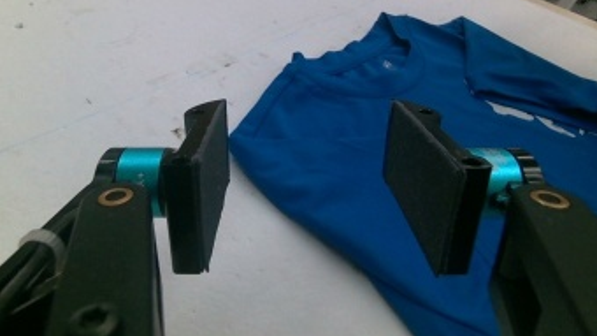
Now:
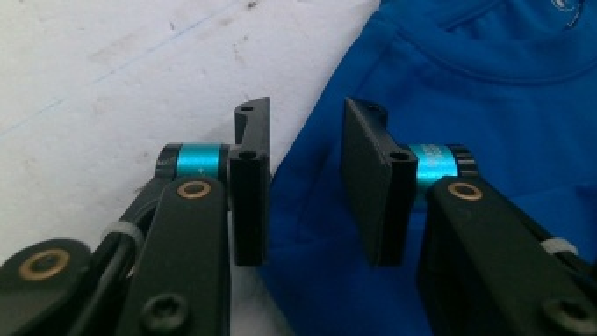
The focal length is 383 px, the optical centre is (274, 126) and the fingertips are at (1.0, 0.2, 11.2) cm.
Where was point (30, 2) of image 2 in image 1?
[116, 61]
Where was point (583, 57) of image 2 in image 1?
[398, 87]
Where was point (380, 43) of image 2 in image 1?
[289, 75]
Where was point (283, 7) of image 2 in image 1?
[243, 67]
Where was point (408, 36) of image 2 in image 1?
[304, 73]
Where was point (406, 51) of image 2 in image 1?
[303, 79]
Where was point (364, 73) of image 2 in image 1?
[282, 87]
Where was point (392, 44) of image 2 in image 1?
[295, 75]
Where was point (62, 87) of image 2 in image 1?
[134, 92]
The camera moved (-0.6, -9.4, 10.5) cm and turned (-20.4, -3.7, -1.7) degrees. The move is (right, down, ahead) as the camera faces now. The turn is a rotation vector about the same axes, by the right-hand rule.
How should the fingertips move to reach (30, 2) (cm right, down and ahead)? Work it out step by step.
In image 1: (116, 61)
Lens distortion: small
Corrected for the turn = (116, 61) rotated by (20.4, 3.7, 1.7) degrees = (129, -97)
Shift in x = 129 − 30 = 99 px
Pixels from centre = 129 − 274 = -145 px
Depth = (focal length × move right − pixels from centre × move ahead) / shift = (383 × (-0.6) − (-145) × 10.5) / 99 = (-229.8 − (-1522.5)) / 99 = 1292.7 / 99 = 13.1 cm
Right of the camera ≈ -8.5 cm
Down from the camera ≈ -4.3 cm
From the fingertips = (right, down, depth) − fingertips = (-8.5, -4.3, 13.1) − (1.0, 0.2, 11.2) = (-9.5, -4.5, 1.9) cm
Between the fingers? no
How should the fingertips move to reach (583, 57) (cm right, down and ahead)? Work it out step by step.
In image 1: (398, 87)
Lens distortion: small
Corrected for the turn = (398, 87) rotated by (20.4, 3.7, 1.7) degrees = (445, -61)
Shift in x = 445 − 583 = -138 px
Pixels from centre = 445 − 274 = 171 px
Depth = (focal length × move right − pixels from centre × move ahead) / shift = (383 × (-0.6) − 171 × 10.5) / (-138) = (-229.8 − 1795.5) / (-138) = -2025.3 / (-138) = 14.7 cm
Right of the camera = (x − centre x) × depth / focal length = (583 − 274) × 14.7 / 383 = 11.9 cm
Down from the camera = (y − centre y) × depth / focal length = (57 − 126) × 14.7 / 383 = -2.6 cm
From the fingertips = (right, down, depth) − fingertips = (11.9, -2.6, 14.7) − (1.0, 0.2, 11.2) = (10.9, -2.8, 3.5) cm
Between the fingers? no
